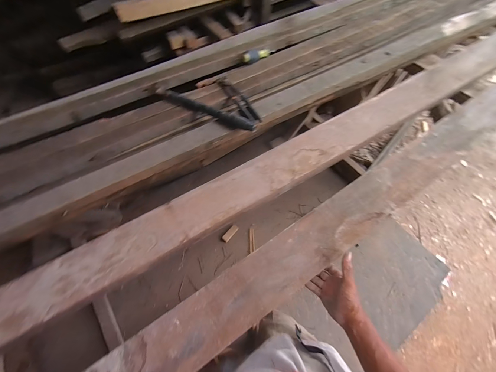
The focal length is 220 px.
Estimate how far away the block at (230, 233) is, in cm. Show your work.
Opposite edges: (236, 225), (222, 241)
Actual size across the line of sight ≈ 13.0 cm
Size in the image = √((236 - 222)² + (241 - 225)²) = 21 px
Depth = focal length × actual size / size in the image = 220 × 13.0 / 21 = 136.2 cm
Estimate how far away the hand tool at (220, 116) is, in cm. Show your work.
Opposite edges: (152, 85), (255, 129)
Actual size across the line of sight ≈ 33.7 cm
Size in the image = √((255 - 152)² + (129 - 85)²) = 112 px
Depth = focal length × actual size / size in the image = 220 × 33.7 / 112 = 66.2 cm
